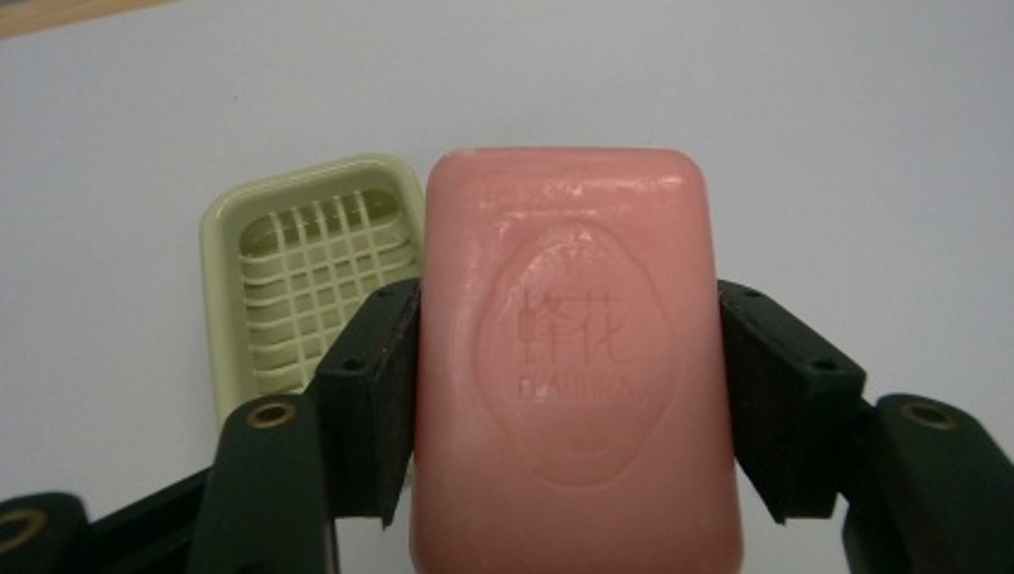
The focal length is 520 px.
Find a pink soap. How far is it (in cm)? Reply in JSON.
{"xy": [575, 477], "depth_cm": 7.6}
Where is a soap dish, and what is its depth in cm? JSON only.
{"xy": [312, 233], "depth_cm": 21.3}
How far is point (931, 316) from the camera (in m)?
0.219
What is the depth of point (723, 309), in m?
0.087
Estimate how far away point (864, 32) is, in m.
0.296
